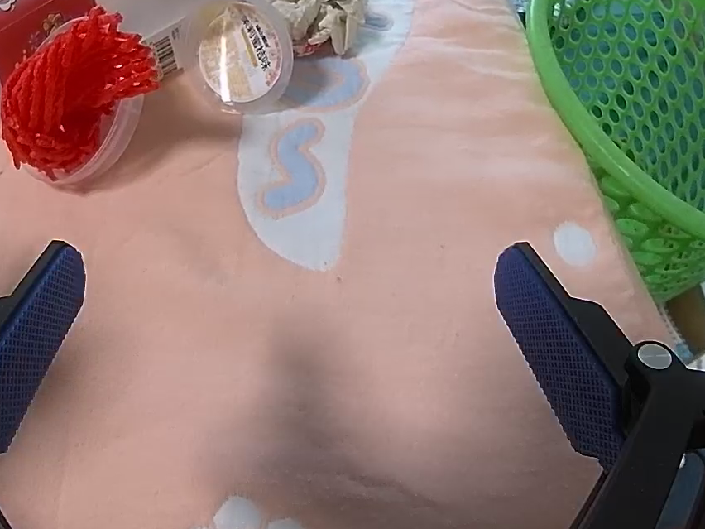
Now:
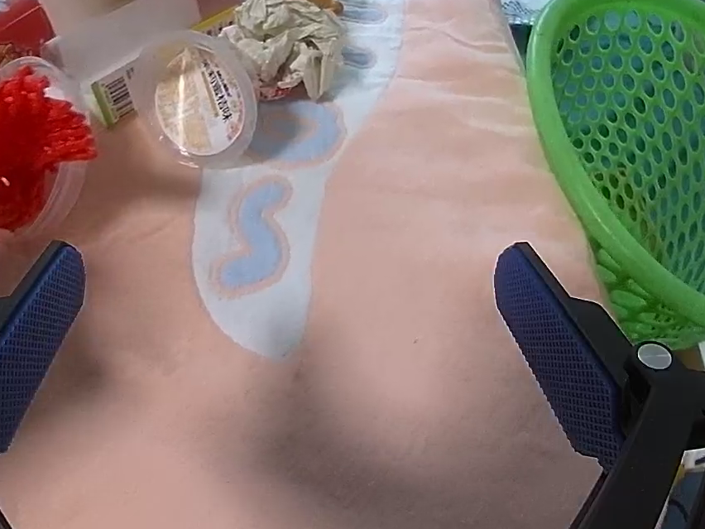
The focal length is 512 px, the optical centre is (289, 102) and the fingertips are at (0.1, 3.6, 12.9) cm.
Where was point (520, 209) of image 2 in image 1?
[524, 139]
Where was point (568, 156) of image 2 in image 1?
[567, 94]
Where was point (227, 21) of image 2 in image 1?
out of view
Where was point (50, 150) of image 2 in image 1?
[113, 86]
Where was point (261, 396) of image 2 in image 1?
[305, 302]
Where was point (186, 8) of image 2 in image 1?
out of view
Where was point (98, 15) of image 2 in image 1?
out of view
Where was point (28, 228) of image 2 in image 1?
[82, 169]
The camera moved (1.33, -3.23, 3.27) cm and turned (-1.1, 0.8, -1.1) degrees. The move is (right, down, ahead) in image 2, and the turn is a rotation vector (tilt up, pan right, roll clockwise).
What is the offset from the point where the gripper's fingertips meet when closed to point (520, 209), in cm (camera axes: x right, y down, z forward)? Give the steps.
Same point in image 1: (524, 139)
Lens distortion: too large to triangulate
Depth: about 21.2 cm
Right of the camera: about 10.5 cm
Down from the camera: about 4.9 cm
From the fingertips = (right, down, depth) - fingertips = (10.5, 4.9, 21.2) - (0.1, 3.6, 12.9) = (10.4, 1.3, 8.3) cm
Would closing now pinch that exact spot? no
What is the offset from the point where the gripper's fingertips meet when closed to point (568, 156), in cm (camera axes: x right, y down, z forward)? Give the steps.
Same point in image 1: (567, 94)
Lens distortion: too large to triangulate
Depth: about 21.1 cm
Right of the camera: about 13.0 cm
Down from the camera: about 2.5 cm
From the fingertips = (right, down, depth) - fingertips = (13.0, 2.5, 21.1) - (0.1, 3.6, 12.9) = (12.9, -1.1, 8.2) cm
Would closing now pinch that exact spot? no
